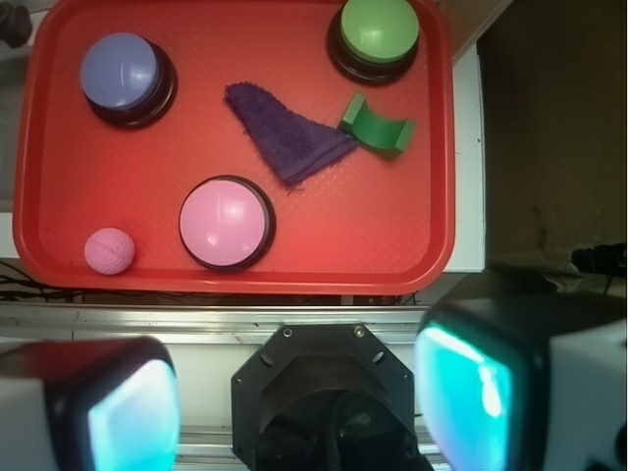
- Depth estimate for the surface at (362, 90), please.
- About 30.6 cm.
- At what distance from the camera does the surface at (119, 271) appear?
- About 27.9 cm.
- In this picture, how far from the camera is the surface at (465, 167)?
- About 30.9 cm.
- How far does the camera sit from the surface at (392, 103)?
- About 30.6 cm.
- From where this photo was taken, how far away is the surface at (372, 256)?
- About 30.1 cm.
- Estimate how far from the lens the surface at (224, 49) is.
- About 30.4 cm.
- What's the depth to the surface at (110, 303)?
- About 29.3 cm.
- How much distance lies between the surface at (392, 103) and the surface at (465, 167), point to point?
- About 9.5 cm.
